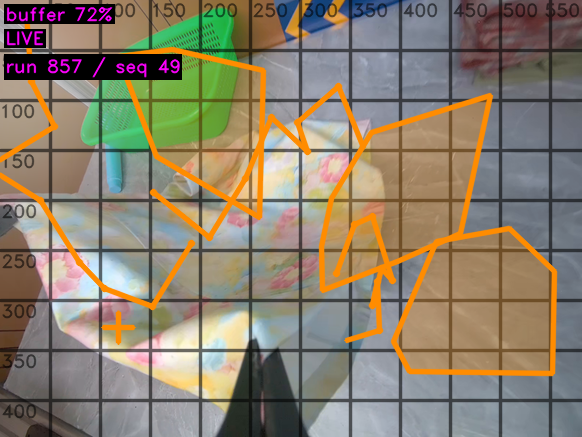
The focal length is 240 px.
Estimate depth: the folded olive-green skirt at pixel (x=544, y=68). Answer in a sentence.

The camera is separated from the folded olive-green skirt at pixel (x=544, y=68) by 0.332 m.

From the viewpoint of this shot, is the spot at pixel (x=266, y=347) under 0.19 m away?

Yep.

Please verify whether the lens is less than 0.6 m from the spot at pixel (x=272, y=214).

Yep.

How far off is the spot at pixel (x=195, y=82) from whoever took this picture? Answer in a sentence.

Measured from the camera, the spot at pixel (x=195, y=82) is 0.571 m away.

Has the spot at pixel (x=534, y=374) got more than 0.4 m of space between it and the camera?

Nope.

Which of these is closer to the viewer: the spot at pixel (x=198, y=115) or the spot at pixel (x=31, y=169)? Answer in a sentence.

Between the spot at pixel (x=198, y=115) and the spot at pixel (x=31, y=169), the one that comes first in depth is the spot at pixel (x=198, y=115).

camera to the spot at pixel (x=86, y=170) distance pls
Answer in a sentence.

The depth of the spot at pixel (x=86, y=170) is 0.620 m.

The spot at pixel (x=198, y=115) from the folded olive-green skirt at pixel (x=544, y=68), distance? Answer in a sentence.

Measured point to point, the spot at pixel (x=198, y=115) and the folded olive-green skirt at pixel (x=544, y=68) are 0.464 m apart.

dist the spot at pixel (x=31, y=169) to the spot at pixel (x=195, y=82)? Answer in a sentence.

The distance separating the spot at pixel (x=31, y=169) and the spot at pixel (x=195, y=82) is roughly 0.465 m.

